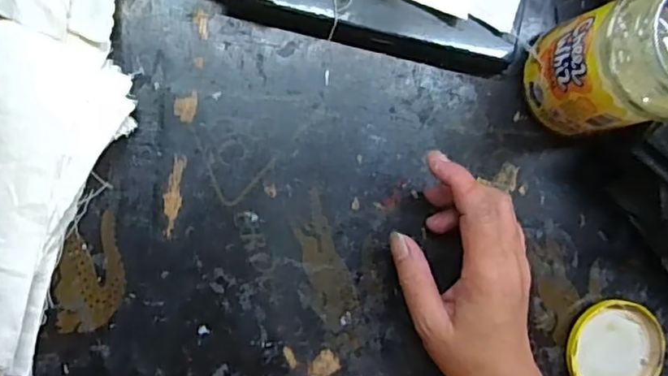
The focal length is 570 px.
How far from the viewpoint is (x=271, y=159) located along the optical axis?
378 mm

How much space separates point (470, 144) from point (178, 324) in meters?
0.232

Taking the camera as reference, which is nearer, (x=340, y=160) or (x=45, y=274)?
(x=45, y=274)

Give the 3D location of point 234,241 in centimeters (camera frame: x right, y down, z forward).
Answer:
(-6.5, 3.5, 37.3)

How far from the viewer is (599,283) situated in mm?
415

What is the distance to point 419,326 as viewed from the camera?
354 millimetres

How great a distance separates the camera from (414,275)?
354 mm

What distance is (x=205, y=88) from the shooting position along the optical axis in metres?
0.372

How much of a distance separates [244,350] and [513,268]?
0.587 ft

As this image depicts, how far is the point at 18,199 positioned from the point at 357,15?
23.4 centimetres

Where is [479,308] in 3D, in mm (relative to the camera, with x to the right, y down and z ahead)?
(85, 70, 333)

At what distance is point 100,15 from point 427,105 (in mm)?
217

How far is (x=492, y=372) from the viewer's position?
1.119 feet

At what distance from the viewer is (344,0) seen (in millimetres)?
363

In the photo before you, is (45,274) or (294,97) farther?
(294,97)

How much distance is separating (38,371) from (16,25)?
0.696 feet

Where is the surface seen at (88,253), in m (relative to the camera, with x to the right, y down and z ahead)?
(-0.155, 0.042, 0.359)

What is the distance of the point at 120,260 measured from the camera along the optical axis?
361 millimetres

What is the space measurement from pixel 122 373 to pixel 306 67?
0.232 metres

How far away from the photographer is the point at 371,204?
388mm
